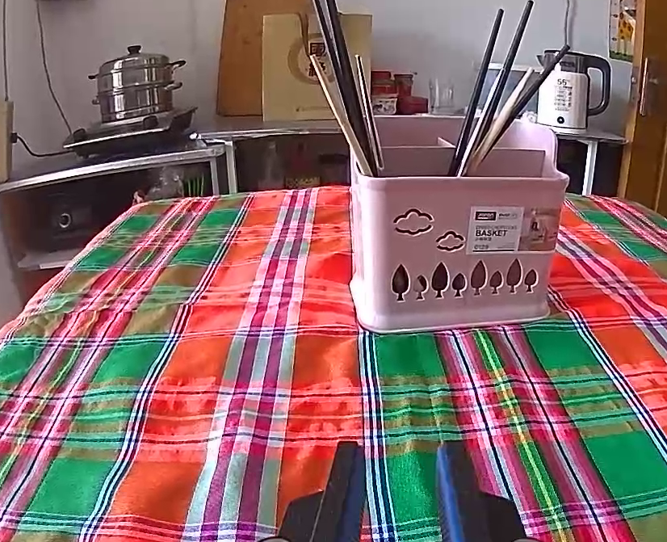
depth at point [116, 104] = 129.9 cm
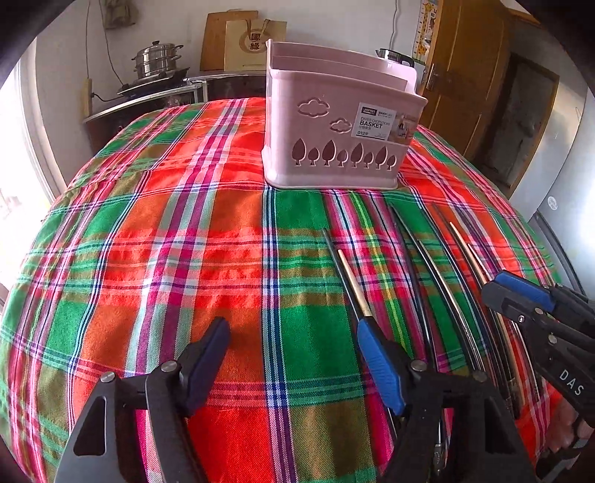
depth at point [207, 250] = 15.2 cm
